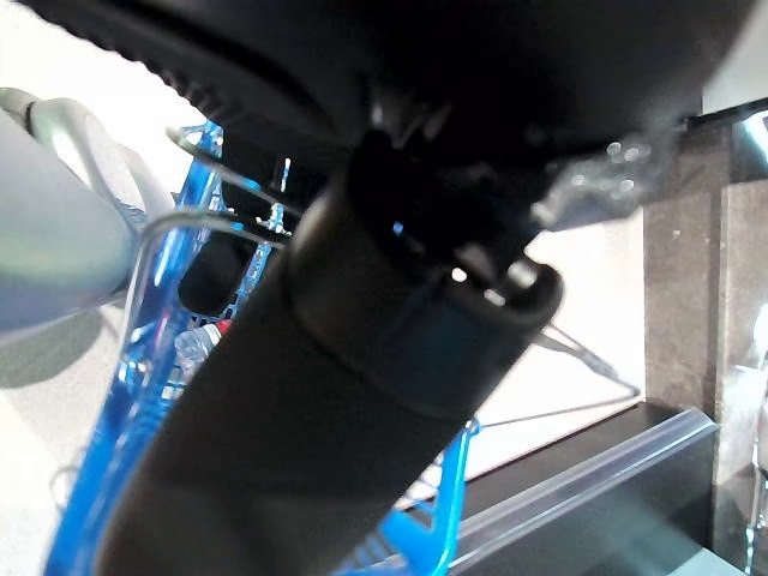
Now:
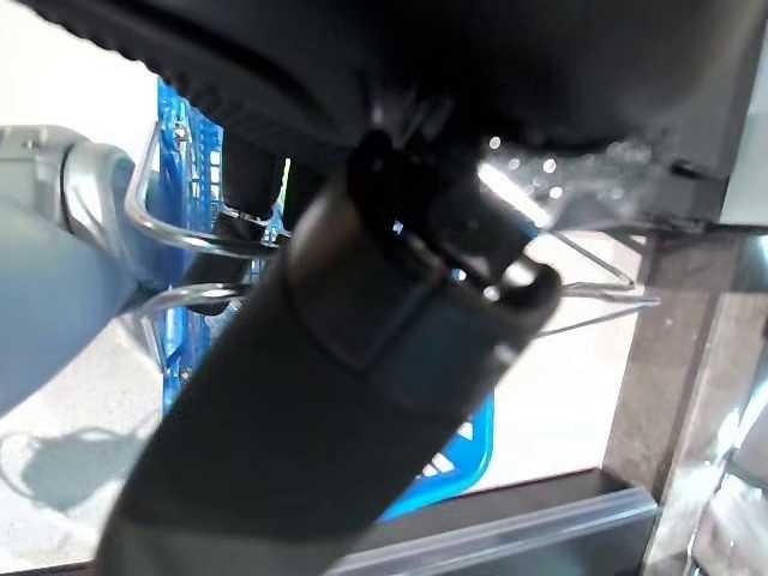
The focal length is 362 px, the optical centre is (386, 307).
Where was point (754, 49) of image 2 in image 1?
out of view
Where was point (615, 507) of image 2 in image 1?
[669, 434]
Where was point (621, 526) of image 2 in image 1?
[680, 451]
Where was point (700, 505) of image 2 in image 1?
[754, 413]
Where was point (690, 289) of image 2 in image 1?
[690, 194]
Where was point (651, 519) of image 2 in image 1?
[709, 437]
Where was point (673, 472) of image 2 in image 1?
[721, 383]
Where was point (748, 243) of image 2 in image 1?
[736, 129]
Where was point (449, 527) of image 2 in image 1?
[507, 493]
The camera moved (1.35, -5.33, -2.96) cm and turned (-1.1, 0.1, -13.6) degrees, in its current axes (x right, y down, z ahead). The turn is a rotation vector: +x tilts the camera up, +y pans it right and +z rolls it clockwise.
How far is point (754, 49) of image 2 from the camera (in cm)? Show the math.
Match in image 1: out of view, so can't triangulate
Depth by eye ≈ 50.3 cm
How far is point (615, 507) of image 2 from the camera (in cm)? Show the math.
Match in image 1: (669, 434)
Lens distortion: small
With the camera's turn undone = (669, 434) rotated by (1.1, -0.1, 13.6) degrees = (629, 488)
Parallax in y = 488 - 507 = -19 px
Pixels from centre = 488 - 307 = 181 px
Depth = (focal length · move down - pixels from centre · move ahead) / parallax = (362 · (-5.33) - 181 · (-2.96)) / (-19) = (-1929.46 - (-535.76)) / (-19) = -1393.7 / (-19) = 73.4 cm
